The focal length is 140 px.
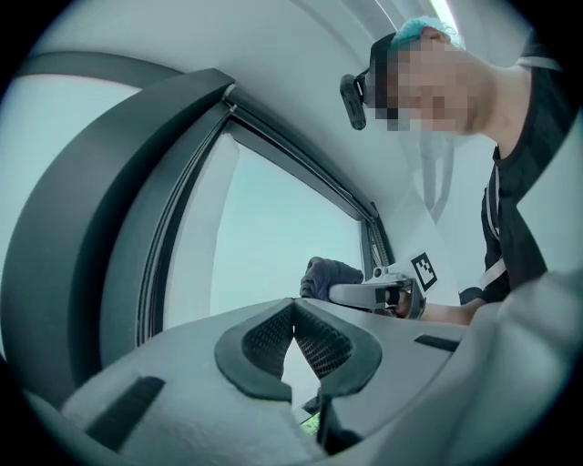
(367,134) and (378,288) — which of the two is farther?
(367,134)

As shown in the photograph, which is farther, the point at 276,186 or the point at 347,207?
the point at 347,207

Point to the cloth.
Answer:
(327, 276)

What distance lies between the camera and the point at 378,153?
0.452m

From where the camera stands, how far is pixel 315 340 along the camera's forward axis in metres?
0.077

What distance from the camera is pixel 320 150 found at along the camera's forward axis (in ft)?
1.242

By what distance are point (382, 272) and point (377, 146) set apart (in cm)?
48.6

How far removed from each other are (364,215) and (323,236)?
28.9cm

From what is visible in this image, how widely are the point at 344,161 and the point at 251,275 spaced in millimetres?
525

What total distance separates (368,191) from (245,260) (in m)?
0.682

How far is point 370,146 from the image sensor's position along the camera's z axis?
43.1 centimetres

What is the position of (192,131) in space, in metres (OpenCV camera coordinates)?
(-0.136, -0.140, 0.141)

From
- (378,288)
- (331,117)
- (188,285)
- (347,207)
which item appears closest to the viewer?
(378,288)

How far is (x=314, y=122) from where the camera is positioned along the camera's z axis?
1.193 feet

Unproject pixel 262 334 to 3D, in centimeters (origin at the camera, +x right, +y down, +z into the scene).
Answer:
(-1.6, 5.9, 6.7)

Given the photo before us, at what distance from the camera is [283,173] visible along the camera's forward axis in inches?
16.49

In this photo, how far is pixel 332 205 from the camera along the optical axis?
1.886 ft

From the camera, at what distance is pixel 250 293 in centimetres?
27.1
